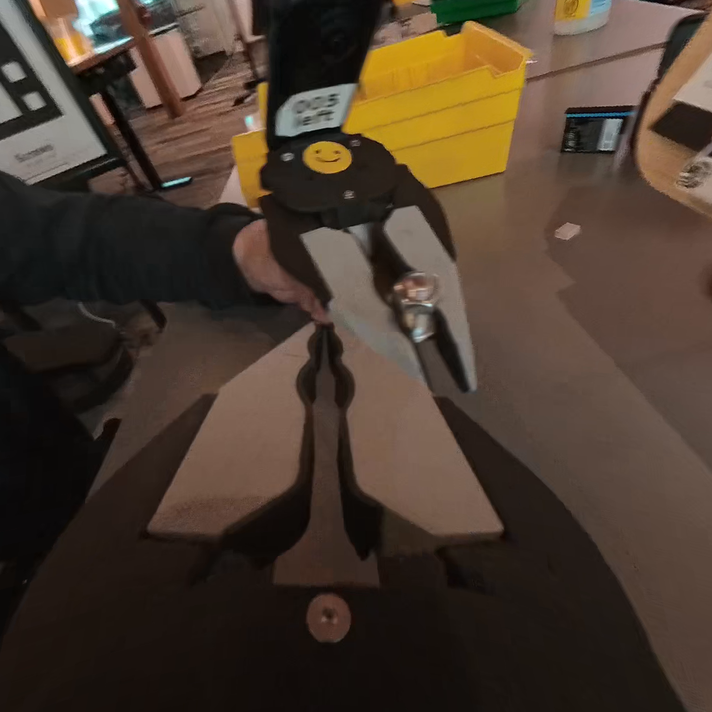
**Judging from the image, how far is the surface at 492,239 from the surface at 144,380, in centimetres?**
32.7 cm

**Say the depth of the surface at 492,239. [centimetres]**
34.4 cm

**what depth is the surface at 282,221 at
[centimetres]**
18.8 cm

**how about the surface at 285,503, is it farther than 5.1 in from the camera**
no

